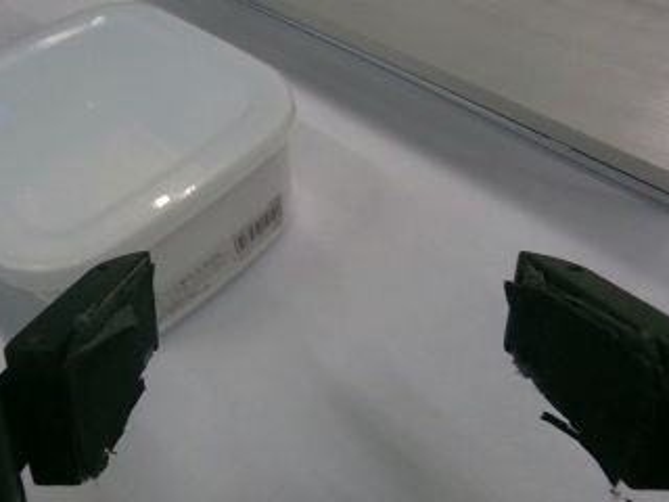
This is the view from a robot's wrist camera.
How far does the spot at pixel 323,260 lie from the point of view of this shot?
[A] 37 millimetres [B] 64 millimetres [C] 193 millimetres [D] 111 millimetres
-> C
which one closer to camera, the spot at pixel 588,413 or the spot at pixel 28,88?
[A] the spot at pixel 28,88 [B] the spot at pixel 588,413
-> B
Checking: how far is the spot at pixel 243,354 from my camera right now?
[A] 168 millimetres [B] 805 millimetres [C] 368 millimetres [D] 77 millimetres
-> A
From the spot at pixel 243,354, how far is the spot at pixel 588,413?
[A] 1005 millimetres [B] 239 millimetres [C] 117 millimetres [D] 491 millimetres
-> C
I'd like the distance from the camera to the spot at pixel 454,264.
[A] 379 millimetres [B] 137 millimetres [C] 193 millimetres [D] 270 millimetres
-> C
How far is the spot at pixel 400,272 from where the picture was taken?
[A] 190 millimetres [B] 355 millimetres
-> A
